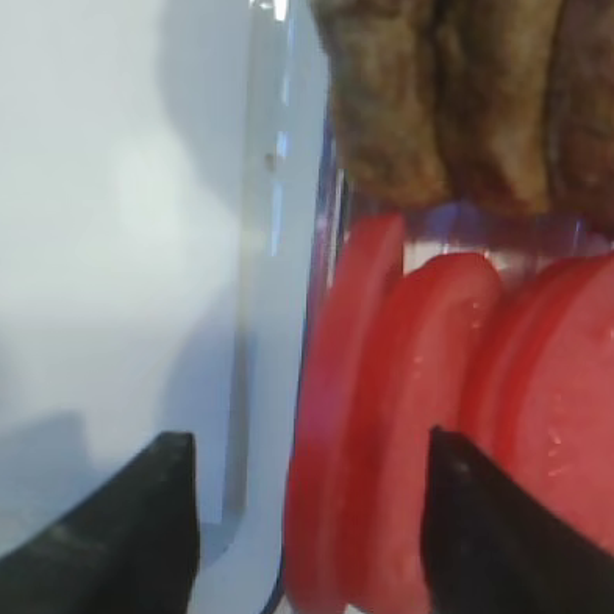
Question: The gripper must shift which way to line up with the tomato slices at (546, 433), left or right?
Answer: right

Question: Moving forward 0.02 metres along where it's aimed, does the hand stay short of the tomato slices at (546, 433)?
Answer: yes

